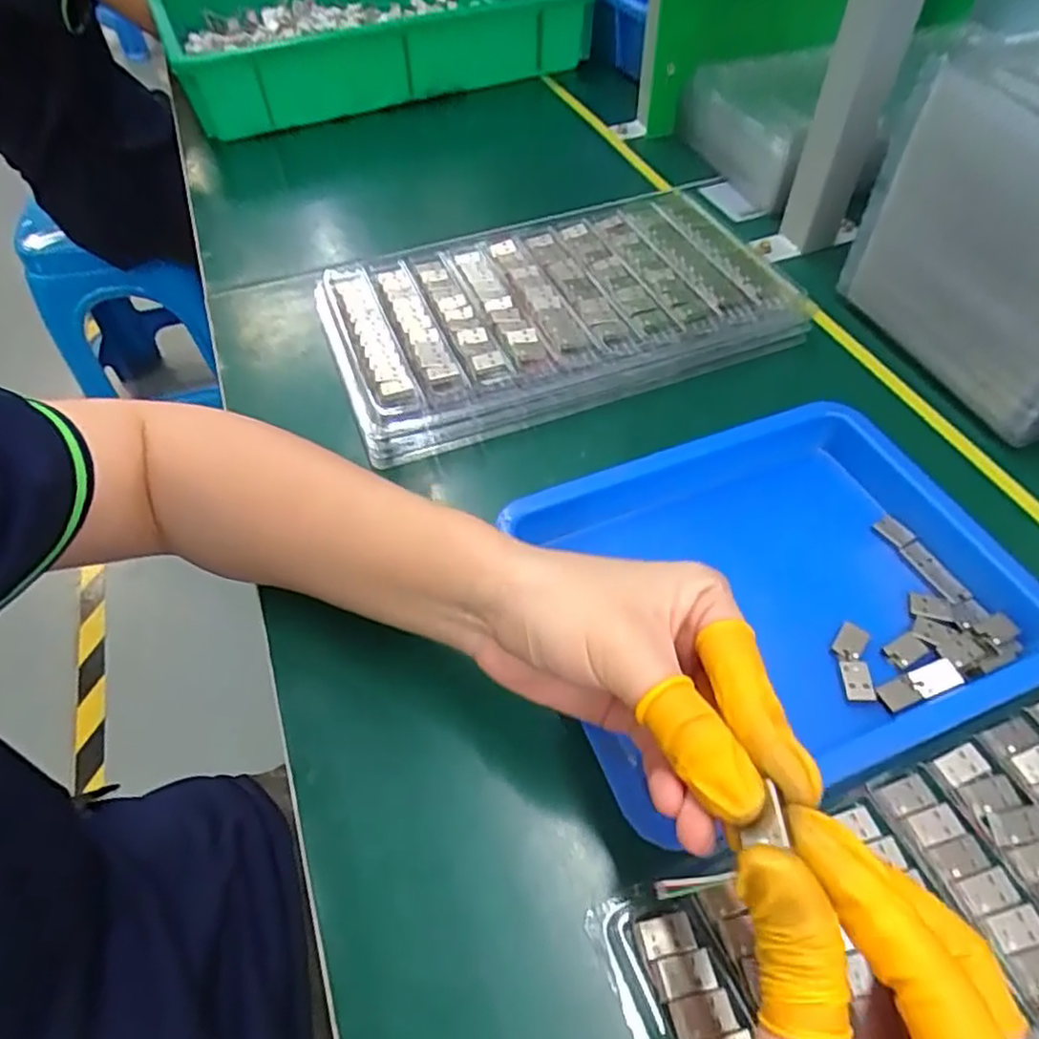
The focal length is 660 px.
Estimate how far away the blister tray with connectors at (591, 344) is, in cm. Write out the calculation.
Endpoints: (358, 423), (803, 293)
Physical span ≈ 31.3 cm
Span in the image = √((803 - 358)² + (423 - 293)²) = 464 px
Depth = focal length × physical span / span in the image = 660 × 31.3 / 464 = 44.5 cm
